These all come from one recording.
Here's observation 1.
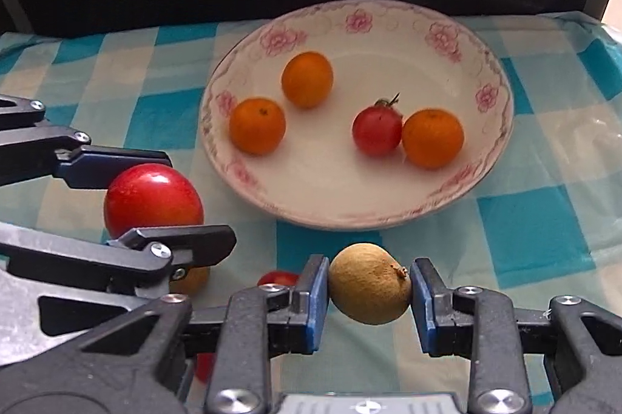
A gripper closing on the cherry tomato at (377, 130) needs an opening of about 3.0 centimeters.
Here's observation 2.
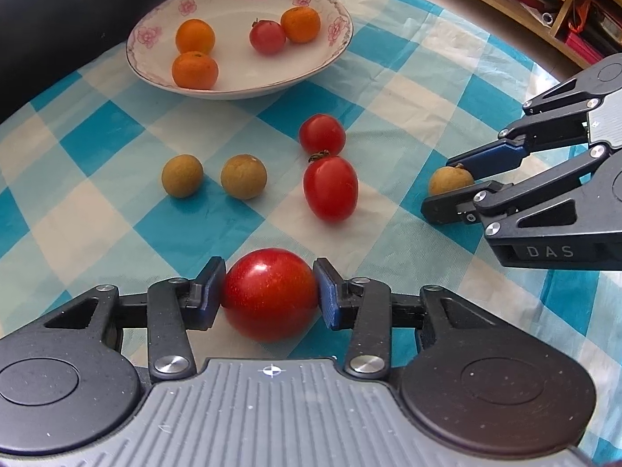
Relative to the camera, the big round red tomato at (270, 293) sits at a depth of 11.9 centimeters.
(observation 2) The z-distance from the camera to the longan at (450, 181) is 16.8 centimeters.
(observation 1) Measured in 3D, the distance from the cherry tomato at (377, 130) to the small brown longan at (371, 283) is 12.8 centimeters.
